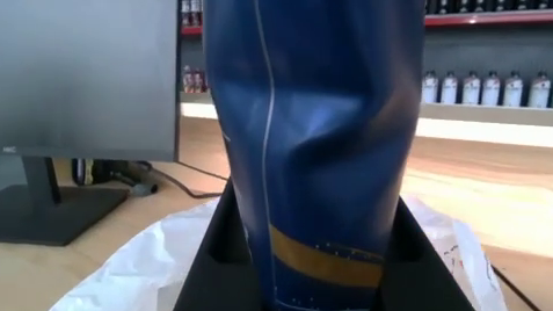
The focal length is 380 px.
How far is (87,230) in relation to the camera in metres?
0.55

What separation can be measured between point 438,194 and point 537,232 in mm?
121

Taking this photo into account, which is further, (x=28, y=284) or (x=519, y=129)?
(x=28, y=284)

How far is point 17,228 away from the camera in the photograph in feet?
1.77

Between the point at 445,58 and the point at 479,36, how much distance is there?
0.16 m

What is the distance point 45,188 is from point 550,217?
28.01 inches

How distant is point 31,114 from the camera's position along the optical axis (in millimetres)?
555

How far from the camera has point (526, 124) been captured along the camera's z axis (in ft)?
1.18

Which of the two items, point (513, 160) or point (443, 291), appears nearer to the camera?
point (443, 291)

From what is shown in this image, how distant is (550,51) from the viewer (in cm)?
158.5

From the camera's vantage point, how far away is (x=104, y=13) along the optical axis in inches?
21.00

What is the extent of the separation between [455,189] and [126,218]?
475mm

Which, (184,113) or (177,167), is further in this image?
(177,167)

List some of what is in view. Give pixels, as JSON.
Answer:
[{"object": "pouch", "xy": [319, 116]}, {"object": "bag", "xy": [115, 301]}]

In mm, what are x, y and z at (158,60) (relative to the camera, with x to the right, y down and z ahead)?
(-161, -129, 522)

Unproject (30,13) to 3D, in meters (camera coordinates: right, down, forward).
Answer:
(-0.353, -0.204, 0.549)

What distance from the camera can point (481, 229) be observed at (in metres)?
0.50

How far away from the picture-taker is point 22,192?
670 millimetres
